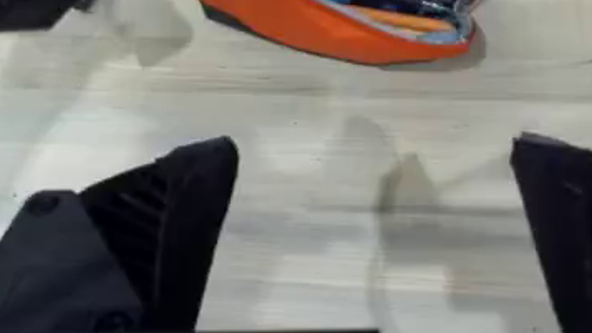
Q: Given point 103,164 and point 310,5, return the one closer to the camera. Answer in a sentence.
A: Looking at point 103,164 and point 310,5, what sits nearer the lens is point 310,5.
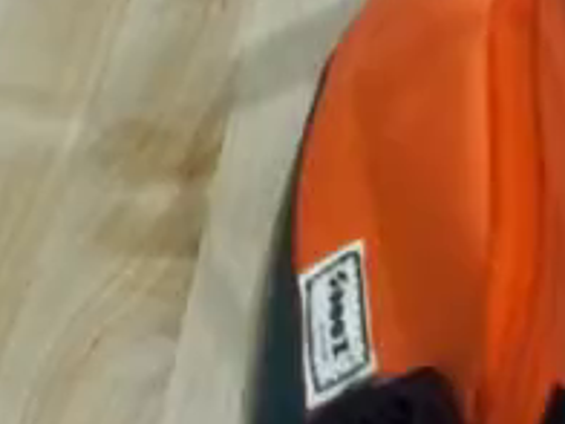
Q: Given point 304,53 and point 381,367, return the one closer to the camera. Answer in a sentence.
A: Looking at point 304,53 and point 381,367, what sits nearer the lens is point 381,367.
